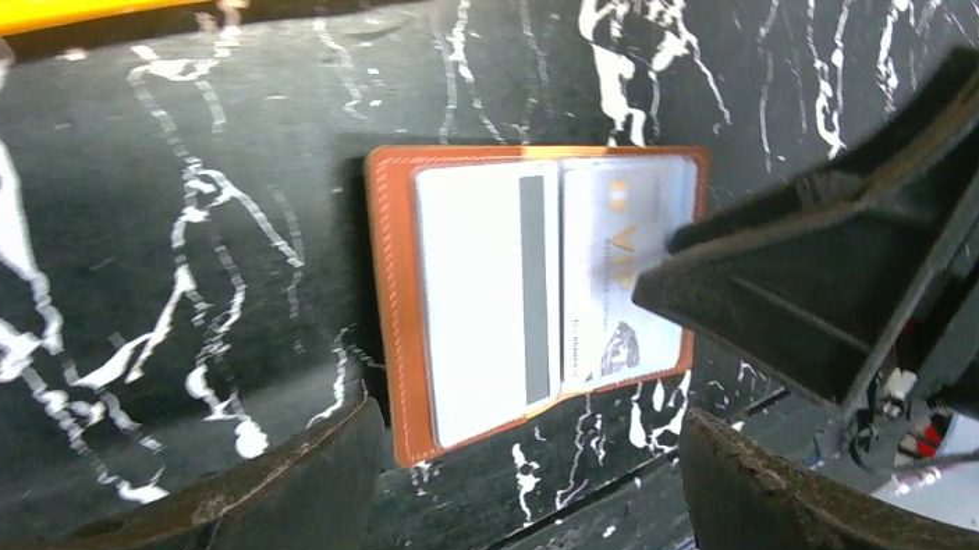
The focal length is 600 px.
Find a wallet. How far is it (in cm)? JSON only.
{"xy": [518, 230], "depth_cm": 21.5}
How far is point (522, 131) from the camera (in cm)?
21.8
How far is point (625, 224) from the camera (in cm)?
24.1
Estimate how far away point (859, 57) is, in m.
0.305
